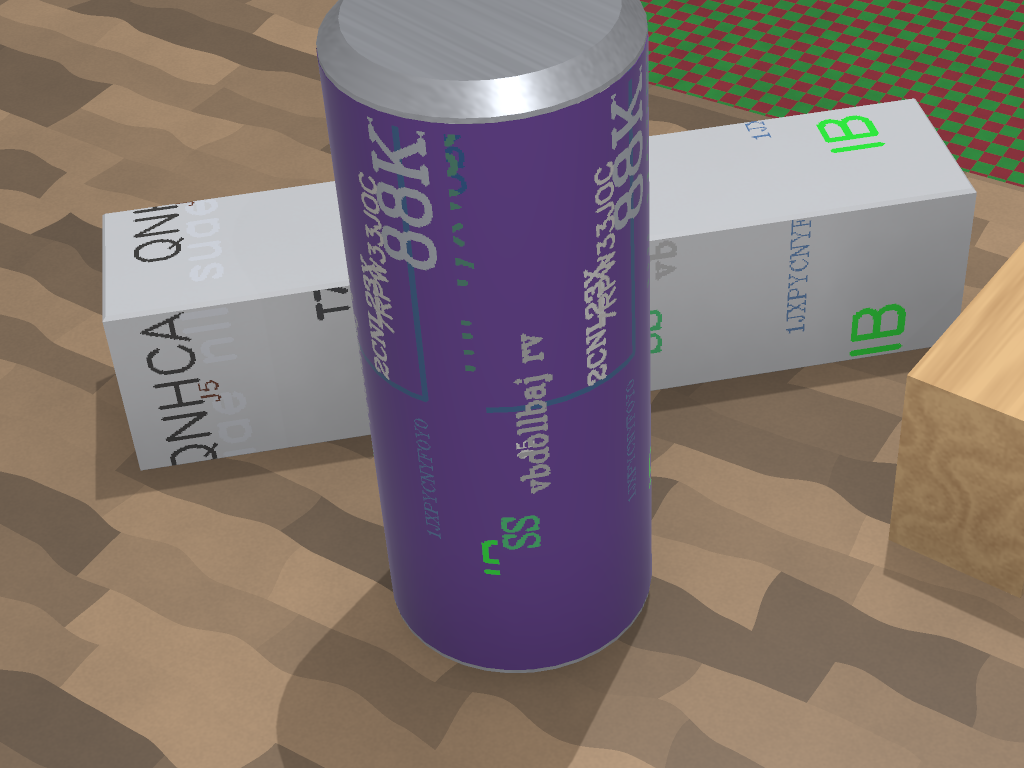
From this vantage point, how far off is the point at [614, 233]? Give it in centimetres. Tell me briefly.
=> Approximately 29.6 centimetres.
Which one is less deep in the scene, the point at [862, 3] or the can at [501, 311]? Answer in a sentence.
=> The closer one is the can at [501, 311].
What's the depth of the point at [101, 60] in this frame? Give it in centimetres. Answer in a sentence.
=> The camera is 54.9 centimetres from the point at [101, 60].
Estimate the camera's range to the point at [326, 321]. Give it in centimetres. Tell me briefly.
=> Roughly 39.0 centimetres.
